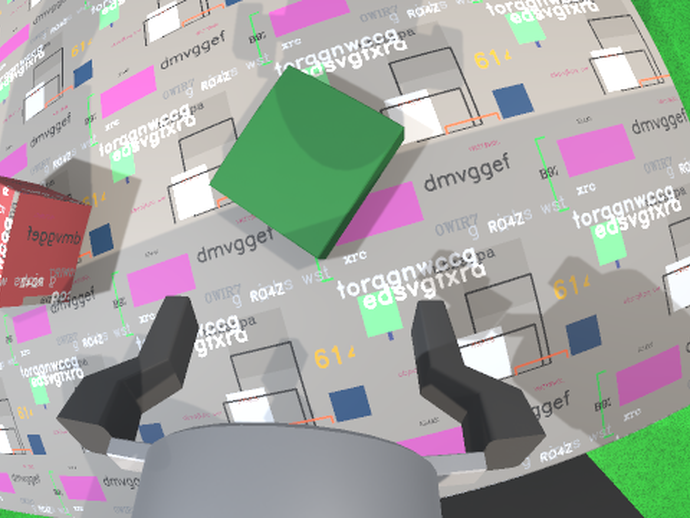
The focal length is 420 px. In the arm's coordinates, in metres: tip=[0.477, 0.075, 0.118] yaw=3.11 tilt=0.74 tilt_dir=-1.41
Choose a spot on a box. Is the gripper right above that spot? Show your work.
Box: at (308, 160)
Where the gripper would land, going straight down: (345, 296)
Gap right in the picture: about -0.019 m
Gap up in the picture: about 0.077 m
Picture right, in the arm's axes = (cos(yaw), sin(yaw)) = (cos(3.11), sin(3.11)) = (-1.000, 0.032)
Picture up, in the arm's axes = (-sin(yaw), cos(yaw)) = (-0.032, -1.000)
Move = gap right * picture right + gap up * picture up = -0.019 * (-1.000, 0.032) + 0.077 * (-0.032, -1.000) = (0.017, -0.078) m
New position = tip + move = (0.477, 0.075) + (0.017, -0.078) = (0.494, -0.003) m
Length of the move = sqrt(0.017^2 + (-0.078)^2) = 0.080 m
Lined up (within 0.02 m)? 0.080 >= 0.02, so no
